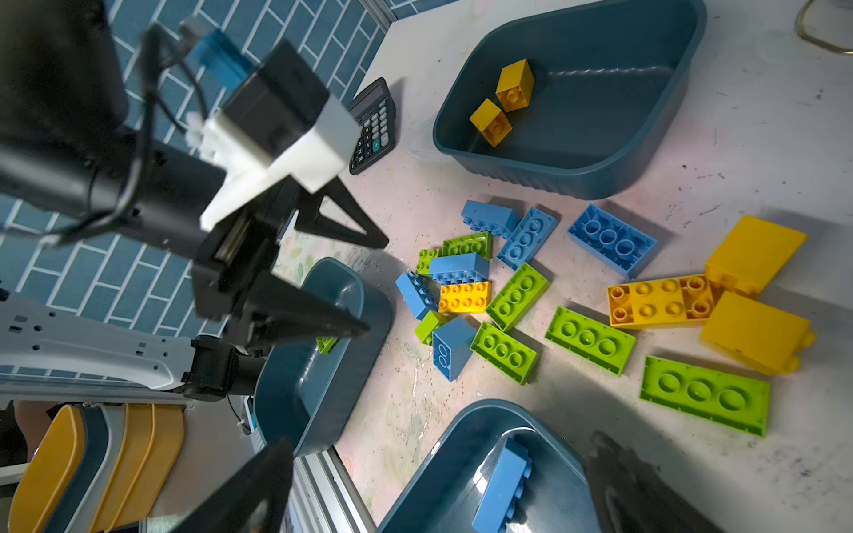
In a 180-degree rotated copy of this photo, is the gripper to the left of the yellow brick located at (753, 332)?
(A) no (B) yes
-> (A) no
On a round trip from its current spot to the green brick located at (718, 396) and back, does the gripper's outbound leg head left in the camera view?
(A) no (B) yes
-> (A) no
